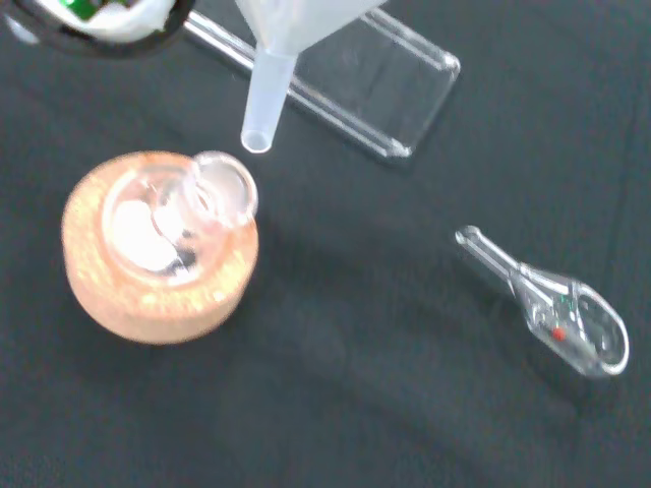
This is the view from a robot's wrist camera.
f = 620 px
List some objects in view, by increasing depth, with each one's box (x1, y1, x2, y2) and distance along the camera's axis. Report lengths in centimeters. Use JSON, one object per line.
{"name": "clear glass flask", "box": [456, 226, 630, 378], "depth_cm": 32.9}
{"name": "clear rectangular tray", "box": [185, 0, 460, 165], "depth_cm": 38.8}

